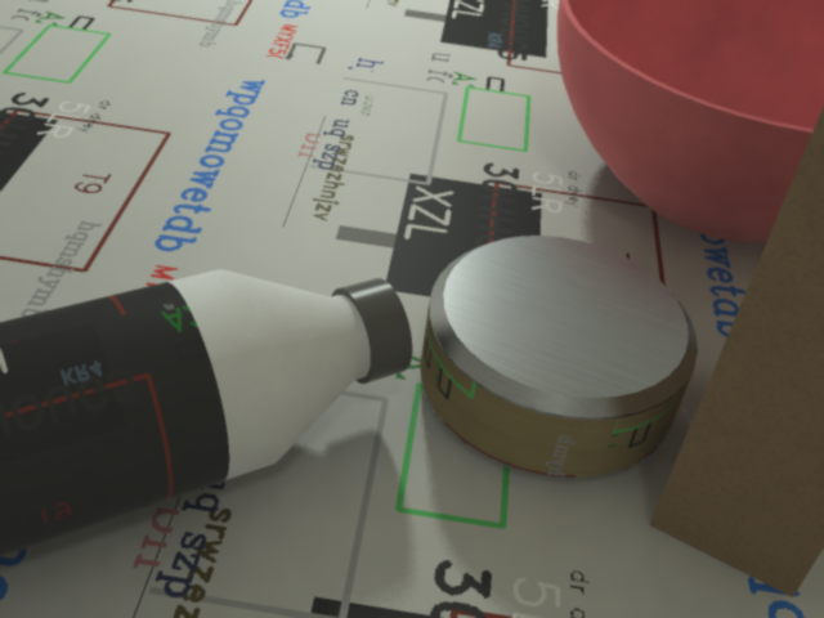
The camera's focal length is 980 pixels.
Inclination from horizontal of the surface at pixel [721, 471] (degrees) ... 90°
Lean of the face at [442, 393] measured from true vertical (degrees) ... 0°
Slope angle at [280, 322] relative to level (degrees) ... 35°
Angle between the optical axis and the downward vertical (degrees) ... 50°
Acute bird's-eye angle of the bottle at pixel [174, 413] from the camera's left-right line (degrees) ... 29°
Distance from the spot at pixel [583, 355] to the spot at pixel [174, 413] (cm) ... 12.0 centimeters
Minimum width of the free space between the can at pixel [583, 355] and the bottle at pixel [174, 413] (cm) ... 0.9 centimeters
